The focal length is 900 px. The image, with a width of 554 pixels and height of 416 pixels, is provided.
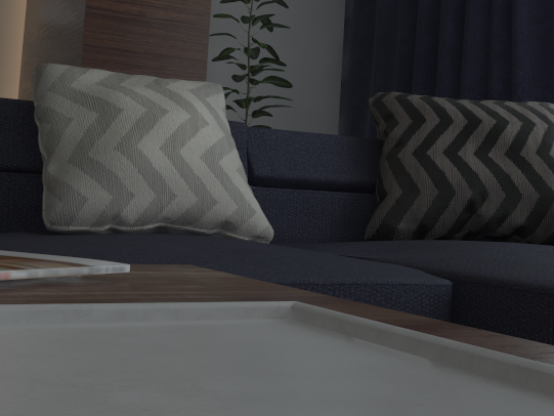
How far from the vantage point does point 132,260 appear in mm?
1379

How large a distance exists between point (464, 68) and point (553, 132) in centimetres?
138

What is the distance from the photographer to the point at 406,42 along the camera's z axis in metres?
4.22

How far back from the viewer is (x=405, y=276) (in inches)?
59.6

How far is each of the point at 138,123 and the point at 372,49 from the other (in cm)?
277

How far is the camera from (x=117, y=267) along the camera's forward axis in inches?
26.8

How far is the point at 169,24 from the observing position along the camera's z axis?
3.25 metres

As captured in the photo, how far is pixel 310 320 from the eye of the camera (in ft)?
1.48

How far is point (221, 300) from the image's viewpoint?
23.0 inches

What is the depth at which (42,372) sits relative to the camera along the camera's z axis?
1.01 feet

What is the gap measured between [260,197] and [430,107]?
55cm

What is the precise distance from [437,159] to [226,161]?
2.05ft

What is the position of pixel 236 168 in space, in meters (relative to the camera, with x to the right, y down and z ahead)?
(-0.09, -0.09, 2.06)

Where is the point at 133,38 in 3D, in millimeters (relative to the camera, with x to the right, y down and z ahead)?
(-503, -596, 3191)

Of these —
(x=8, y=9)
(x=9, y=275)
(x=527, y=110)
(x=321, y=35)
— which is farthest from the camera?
(x=321, y=35)

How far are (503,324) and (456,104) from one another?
3.77 feet

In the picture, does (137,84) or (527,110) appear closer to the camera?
(137,84)

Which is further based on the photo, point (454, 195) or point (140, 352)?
point (454, 195)

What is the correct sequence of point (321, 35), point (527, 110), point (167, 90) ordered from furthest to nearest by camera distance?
point (321, 35) → point (527, 110) → point (167, 90)

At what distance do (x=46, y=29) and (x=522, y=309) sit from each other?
2.72 metres

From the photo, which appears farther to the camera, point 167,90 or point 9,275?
point 167,90

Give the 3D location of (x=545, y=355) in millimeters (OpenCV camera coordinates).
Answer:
(123, 67, 415)

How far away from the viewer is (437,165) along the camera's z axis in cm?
235
